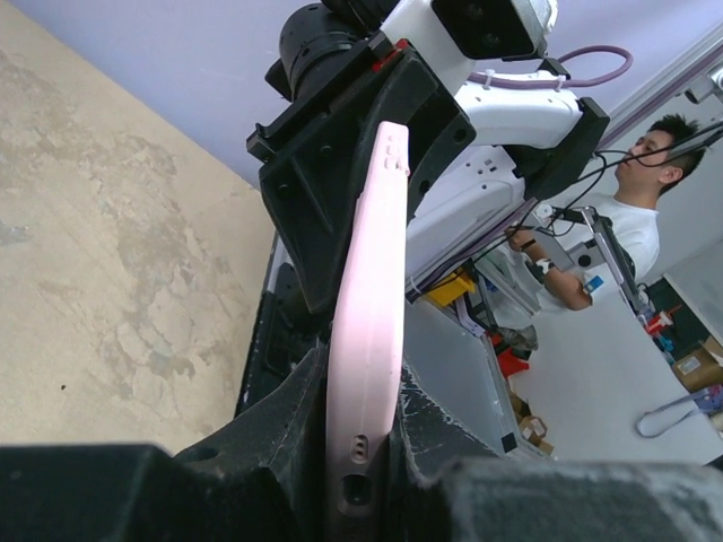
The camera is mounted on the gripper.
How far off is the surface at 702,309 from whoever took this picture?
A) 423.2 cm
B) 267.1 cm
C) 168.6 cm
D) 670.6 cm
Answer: B
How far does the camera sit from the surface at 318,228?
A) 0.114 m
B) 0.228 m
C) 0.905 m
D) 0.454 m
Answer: B
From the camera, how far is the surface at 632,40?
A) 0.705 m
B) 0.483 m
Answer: A
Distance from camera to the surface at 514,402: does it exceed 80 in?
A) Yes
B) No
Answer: A
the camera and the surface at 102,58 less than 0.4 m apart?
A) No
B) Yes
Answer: A
